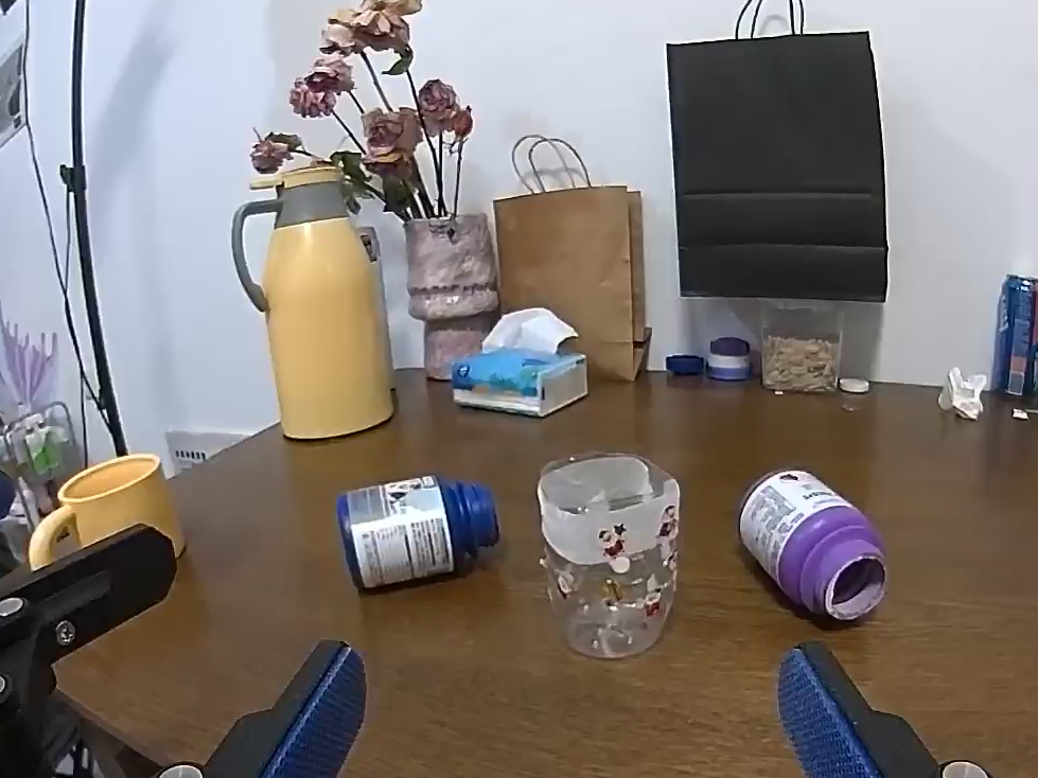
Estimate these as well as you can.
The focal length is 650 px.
Question: With fake shallow focus locked on the nearest part of the scene, which of the purple bottle at (814, 543) or the yellow kettle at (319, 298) would look crisper?
Answer: The purple bottle

Question: For someone opposite the camera, to bring the blue jar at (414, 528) closer to the purple bottle at (814, 543), should I say move it to your left or right?
Answer: Left

Question: If this photo were printed and then turned round through a full circle, which side would the yellow kettle be on, left or right?
Answer: Left

Question: If the aim is to nudge the purple bottle at (814, 543) so it ends up nearer the yellow kettle, should the gripper contact the purple bottle at (814, 543) on its right or left side from the camera's perspective?
Answer: Right

